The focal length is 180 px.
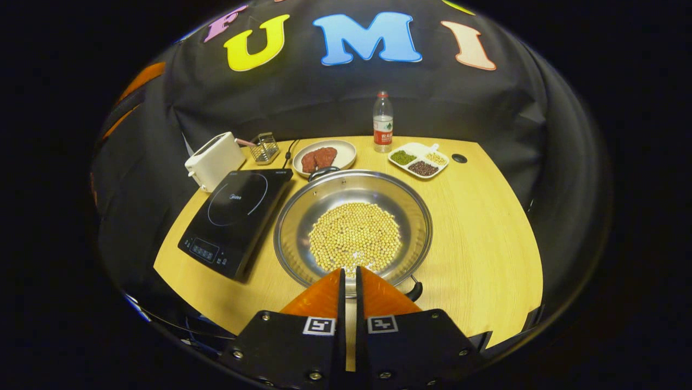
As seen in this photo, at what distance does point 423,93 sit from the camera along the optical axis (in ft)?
1.524

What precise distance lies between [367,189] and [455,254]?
0.230 meters

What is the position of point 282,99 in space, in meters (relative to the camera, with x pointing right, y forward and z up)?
(-0.247, 0.558, 0.422)

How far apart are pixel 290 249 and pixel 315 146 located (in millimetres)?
445

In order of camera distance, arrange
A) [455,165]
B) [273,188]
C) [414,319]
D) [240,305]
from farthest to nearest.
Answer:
[455,165] → [273,188] → [240,305] → [414,319]

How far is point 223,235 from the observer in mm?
284

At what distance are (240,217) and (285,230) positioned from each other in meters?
0.133

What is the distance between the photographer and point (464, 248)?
0.266m

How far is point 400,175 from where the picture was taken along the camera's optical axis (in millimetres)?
460

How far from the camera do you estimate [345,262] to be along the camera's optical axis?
274 mm

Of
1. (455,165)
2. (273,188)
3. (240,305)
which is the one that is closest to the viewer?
(240,305)

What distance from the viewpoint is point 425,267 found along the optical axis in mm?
260

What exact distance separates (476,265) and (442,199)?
193 millimetres

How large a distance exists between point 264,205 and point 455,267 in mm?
405

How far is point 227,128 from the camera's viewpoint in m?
0.617

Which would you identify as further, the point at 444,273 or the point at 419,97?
the point at 419,97

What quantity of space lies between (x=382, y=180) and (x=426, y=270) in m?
0.210

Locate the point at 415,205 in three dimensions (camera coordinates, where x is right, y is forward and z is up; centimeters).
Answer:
(12.0, 28.4, -2.0)

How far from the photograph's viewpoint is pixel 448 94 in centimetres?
43.5

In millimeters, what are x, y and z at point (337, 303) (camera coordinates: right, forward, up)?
(-6, 86, -74)

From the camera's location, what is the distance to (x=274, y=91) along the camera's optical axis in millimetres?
524

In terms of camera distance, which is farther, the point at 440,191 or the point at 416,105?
the point at 416,105

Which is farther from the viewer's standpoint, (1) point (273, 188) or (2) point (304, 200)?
(1) point (273, 188)
